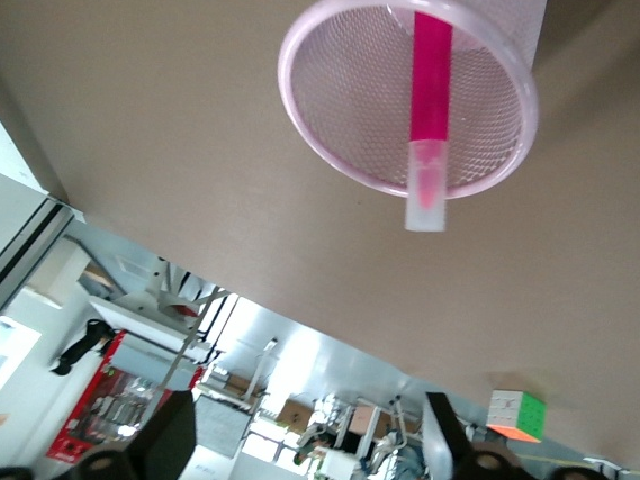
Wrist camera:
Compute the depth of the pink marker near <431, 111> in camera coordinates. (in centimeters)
16.2
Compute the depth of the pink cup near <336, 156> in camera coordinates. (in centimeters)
17.8
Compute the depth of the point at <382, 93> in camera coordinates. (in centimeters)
19.6
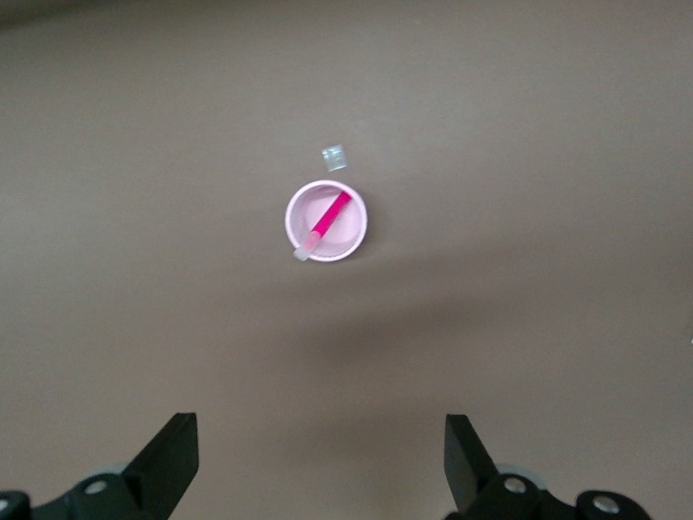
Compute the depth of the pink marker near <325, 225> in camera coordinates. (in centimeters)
49.8
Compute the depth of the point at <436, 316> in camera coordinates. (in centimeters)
57.5
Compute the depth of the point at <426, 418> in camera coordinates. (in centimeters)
60.4
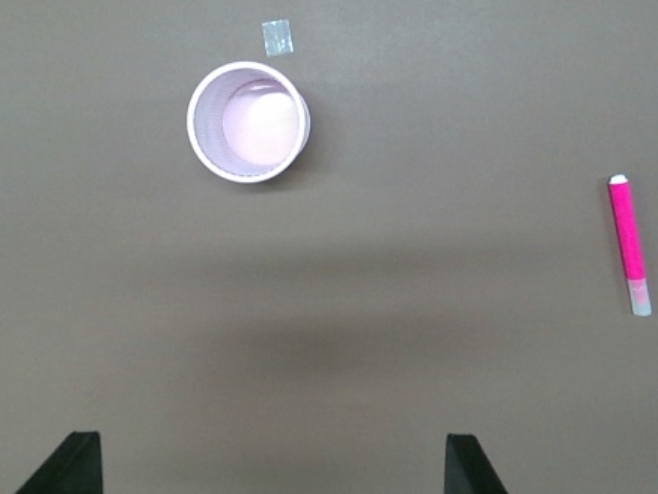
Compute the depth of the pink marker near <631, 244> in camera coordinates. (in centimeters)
52.9
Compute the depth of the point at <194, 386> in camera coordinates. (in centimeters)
58.0
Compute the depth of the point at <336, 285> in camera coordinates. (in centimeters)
55.5
